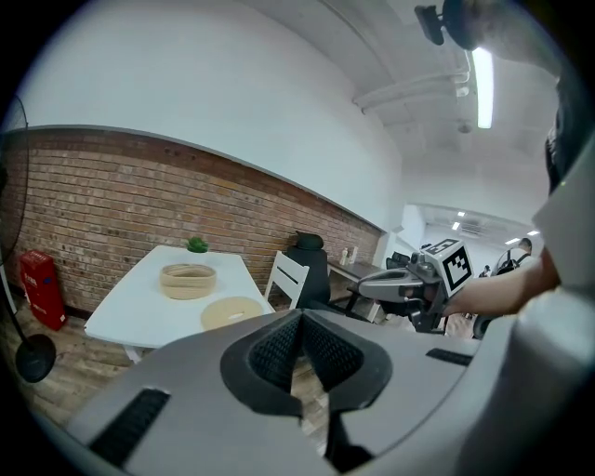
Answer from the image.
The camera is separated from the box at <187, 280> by 39.9 cm.
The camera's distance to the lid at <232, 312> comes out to 42.9 cm.
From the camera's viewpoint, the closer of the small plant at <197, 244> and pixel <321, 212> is the small plant at <197, 244>.
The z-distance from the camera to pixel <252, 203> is 108.4 cm.
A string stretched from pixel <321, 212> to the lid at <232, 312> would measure 134.3 cm.
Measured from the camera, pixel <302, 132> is 104.1 cm away.
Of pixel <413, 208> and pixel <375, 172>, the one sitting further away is pixel <413, 208>.
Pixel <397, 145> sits 213.3 cm from the camera.
